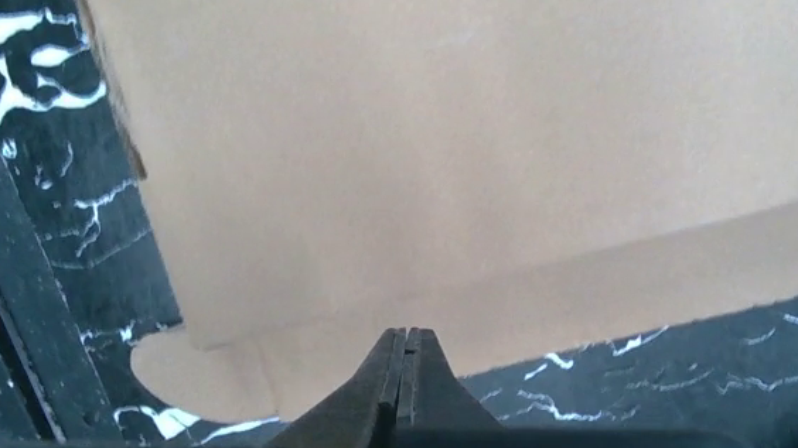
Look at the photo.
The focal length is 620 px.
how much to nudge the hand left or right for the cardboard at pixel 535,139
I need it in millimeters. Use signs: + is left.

-41

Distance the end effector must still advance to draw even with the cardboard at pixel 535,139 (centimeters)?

7.9

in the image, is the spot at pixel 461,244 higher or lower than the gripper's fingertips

higher

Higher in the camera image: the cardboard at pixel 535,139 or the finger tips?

the cardboard at pixel 535,139

